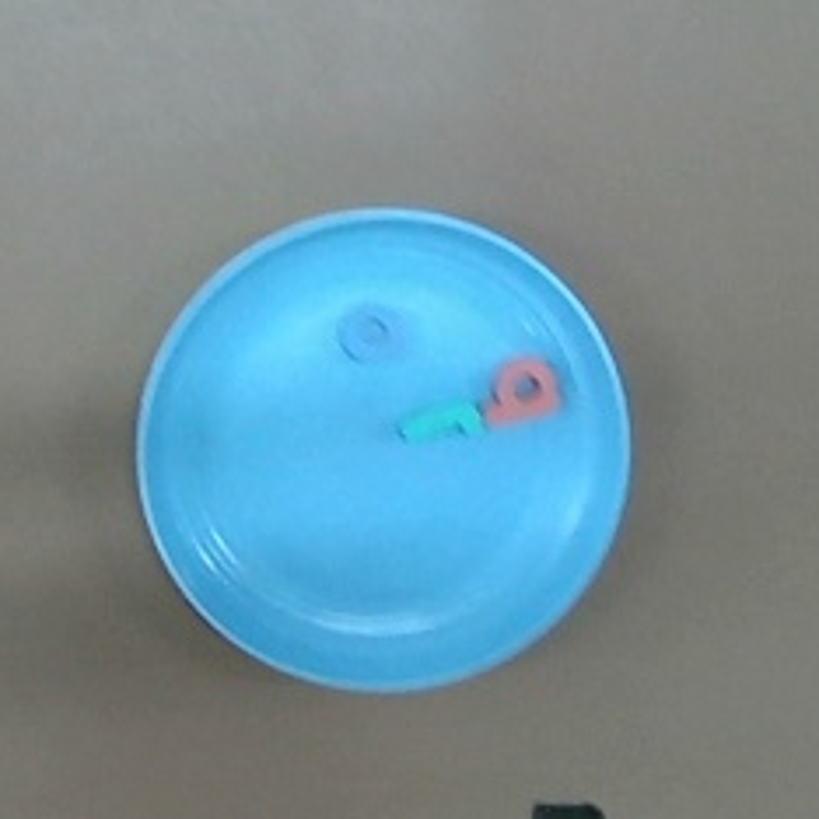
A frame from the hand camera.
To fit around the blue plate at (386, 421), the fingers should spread 0.196 meters.
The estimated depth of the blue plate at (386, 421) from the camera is 0.560 meters.
